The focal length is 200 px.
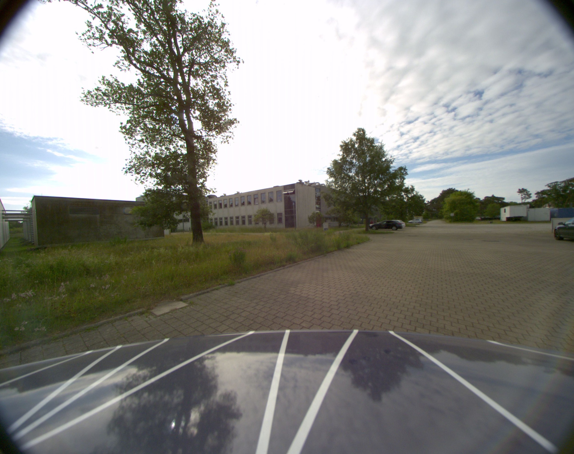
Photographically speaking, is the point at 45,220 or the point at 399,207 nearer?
the point at 45,220

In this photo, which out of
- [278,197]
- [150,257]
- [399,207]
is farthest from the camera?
[399,207]

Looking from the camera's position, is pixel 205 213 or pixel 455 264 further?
pixel 205 213

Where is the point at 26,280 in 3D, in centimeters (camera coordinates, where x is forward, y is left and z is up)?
(485, 629, -122)

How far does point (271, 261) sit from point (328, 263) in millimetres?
2428

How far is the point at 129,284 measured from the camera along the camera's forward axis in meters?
4.64

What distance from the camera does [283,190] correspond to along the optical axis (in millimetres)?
34410

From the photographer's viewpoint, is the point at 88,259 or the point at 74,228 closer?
the point at 88,259

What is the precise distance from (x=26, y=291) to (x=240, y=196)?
38.6 m

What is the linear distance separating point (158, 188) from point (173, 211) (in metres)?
1.99

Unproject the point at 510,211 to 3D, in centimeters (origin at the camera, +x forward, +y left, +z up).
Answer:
(4446, -4915, 388)

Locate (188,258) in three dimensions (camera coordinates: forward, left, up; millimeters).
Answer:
(7933, 3928, -1140)

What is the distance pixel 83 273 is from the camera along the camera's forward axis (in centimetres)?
534

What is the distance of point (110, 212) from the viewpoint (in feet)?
59.9

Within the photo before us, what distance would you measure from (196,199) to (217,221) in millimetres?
40526

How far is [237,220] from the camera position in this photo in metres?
43.1

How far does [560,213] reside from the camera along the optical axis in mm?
42311

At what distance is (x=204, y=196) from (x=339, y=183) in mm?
14211

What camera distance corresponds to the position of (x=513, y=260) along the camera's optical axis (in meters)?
7.67

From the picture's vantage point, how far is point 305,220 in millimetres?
35403

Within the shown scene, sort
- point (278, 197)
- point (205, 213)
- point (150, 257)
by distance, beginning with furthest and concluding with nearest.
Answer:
point (278, 197) > point (205, 213) > point (150, 257)

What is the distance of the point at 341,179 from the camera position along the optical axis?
22588 millimetres

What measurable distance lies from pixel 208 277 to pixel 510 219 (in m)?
69.4
